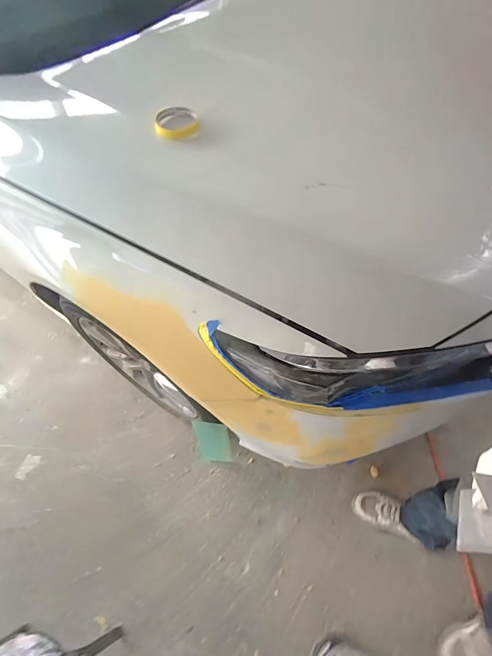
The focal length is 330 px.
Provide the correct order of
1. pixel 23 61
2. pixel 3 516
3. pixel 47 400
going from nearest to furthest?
pixel 23 61, pixel 3 516, pixel 47 400

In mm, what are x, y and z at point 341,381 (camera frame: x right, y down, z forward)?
(166, 93, 567)

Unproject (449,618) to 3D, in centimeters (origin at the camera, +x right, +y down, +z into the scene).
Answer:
(56.3, 80.3, 90.7)

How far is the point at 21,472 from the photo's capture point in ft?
3.796

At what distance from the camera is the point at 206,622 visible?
3.098ft

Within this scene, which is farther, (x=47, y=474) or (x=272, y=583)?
(x=47, y=474)

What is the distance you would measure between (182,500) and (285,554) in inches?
14.49

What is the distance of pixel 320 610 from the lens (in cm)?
93.5

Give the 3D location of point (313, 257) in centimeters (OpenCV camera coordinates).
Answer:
(10.7, -11.2, 51.9)

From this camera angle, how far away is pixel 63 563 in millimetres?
1013

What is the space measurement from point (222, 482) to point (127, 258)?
86.5cm

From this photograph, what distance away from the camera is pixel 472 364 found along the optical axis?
2.268 feet

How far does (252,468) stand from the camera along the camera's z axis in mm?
1150

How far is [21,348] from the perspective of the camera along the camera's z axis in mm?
1443

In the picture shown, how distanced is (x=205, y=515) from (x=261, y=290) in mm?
882

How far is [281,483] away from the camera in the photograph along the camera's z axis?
1123mm

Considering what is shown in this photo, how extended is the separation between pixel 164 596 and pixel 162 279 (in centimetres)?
96.4

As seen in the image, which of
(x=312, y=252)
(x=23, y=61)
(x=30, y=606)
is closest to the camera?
(x=312, y=252)

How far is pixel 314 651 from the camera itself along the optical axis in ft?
2.872

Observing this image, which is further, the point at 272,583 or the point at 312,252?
the point at 272,583

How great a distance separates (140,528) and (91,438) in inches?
14.26

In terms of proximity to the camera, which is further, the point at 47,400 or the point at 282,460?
the point at 47,400

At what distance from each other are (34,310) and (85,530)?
3.226 ft
